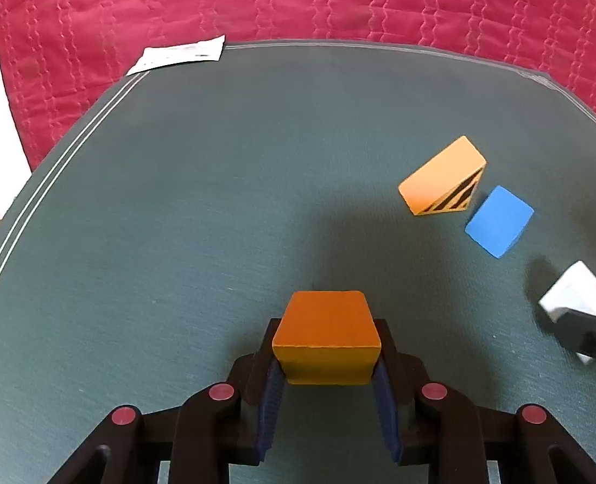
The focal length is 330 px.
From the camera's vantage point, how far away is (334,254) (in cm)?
18.0

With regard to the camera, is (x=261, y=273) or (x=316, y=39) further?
(x=316, y=39)

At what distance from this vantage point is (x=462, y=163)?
184 mm

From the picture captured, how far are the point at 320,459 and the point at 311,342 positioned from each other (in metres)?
0.059

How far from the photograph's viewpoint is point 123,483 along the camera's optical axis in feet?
0.154

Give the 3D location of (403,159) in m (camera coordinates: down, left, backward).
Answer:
(-0.063, -0.080, -0.240)

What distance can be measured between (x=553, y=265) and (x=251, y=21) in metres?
0.560

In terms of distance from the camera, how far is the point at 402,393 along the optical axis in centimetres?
7.6

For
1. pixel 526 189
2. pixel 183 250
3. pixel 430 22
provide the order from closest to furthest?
pixel 183 250
pixel 526 189
pixel 430 22

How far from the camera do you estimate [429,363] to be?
0.136 meters

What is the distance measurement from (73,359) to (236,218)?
126 millimetres

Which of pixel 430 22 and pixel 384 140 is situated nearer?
pixel 384 140

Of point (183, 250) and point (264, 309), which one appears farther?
point (183, 250)

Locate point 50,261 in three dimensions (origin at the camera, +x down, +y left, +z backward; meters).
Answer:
(0.013, 0.167, -0.179)

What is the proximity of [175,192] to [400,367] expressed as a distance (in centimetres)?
18.8

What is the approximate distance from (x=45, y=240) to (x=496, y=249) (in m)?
0.302

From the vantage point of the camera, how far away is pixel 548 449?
0.047 meters

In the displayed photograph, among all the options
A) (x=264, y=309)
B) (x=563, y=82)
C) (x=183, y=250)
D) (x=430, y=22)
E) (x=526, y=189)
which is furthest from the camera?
(x=563, y=82)

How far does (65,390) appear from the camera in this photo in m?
0.125

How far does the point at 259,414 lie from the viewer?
7.3 centimetres

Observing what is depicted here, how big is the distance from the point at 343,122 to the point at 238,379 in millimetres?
246

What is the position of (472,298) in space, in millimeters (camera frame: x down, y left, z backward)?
(30, -91, -158)

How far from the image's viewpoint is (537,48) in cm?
48.1
